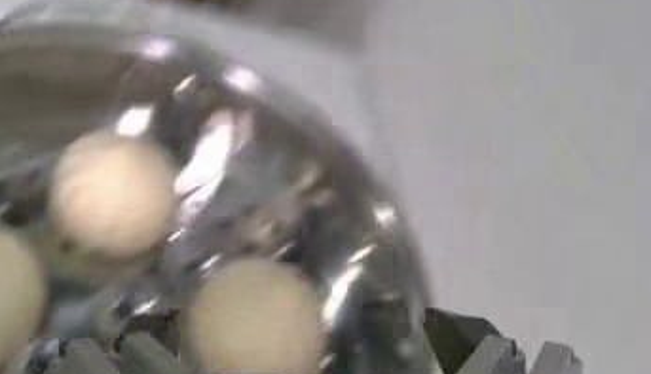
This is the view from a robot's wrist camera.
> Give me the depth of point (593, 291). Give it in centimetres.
Depth: 47.6 centimetres.
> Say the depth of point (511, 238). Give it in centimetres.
About 56.5 centimetres.
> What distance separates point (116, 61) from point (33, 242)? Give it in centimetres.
About 12.1 centimetres.
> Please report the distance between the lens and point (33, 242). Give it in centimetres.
Looks like 32.9 centimetres.
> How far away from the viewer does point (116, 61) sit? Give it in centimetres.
Around 37.7 centimetres.
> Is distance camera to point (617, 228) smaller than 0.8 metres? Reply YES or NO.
YES
